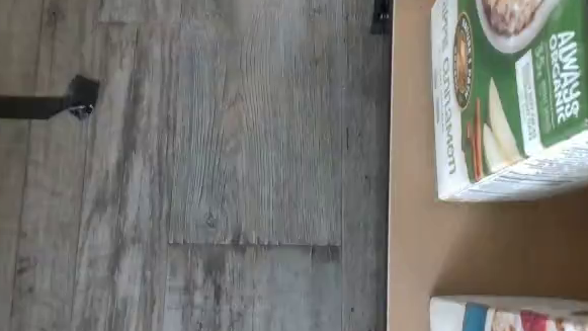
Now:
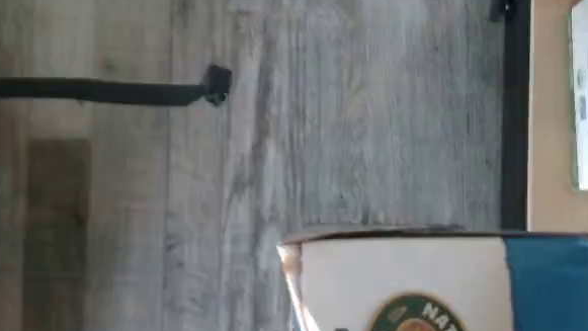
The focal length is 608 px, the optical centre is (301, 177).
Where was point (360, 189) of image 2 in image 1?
[232, 208]
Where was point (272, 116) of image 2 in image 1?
[141, 130]
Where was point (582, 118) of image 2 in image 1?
[437, 121]
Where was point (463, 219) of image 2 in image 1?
[340, 239]
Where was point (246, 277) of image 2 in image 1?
[102, 305]
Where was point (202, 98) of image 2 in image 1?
[66, 111]
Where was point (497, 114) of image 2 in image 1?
[378, 129]
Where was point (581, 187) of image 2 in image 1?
[440, 197]
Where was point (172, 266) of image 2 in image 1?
[22, 292]
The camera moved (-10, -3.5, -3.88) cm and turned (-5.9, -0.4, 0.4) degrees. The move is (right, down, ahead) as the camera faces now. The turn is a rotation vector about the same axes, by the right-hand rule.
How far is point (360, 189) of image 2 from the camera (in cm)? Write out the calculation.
In image 1: (232, 208)
Lens distortion: small
With the camera's turn undone = (232, 208) rotated by (5.9, 0.4, -0.4) degrees = (236, 146)
Shift in x = 236 − 360 = -124 px
Pixels from centre = 236 − 301 = -65 px
Depth = (focal length × move right − pixels from centre × move ahead) / shift = (608 × (-10) − (-65) × (-3.88)) / (-124) = (-6080 − 252.2) / (-124) = -6332.2 / (-124) = 51.1 cm
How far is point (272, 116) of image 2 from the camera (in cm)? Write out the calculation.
In image 1: (141, 130)
Lens distortion: small
With the camera's turn undone = (141, 130) rotated by (5.9, 0.4, -0.4) degrees = (143, 68)
Shift in x = 143 − 272 = -129 px
Pixels from centre = 143 − 301 = -158 px
Depth = (focal length × move right − pixels from centre × move ahead) / shift = (608 × (-10) − (-158) × (-3.88)) / (-129) = (-6080 − 613.04) / (-129) = -6693.04 / (-129) = 51.9 cm
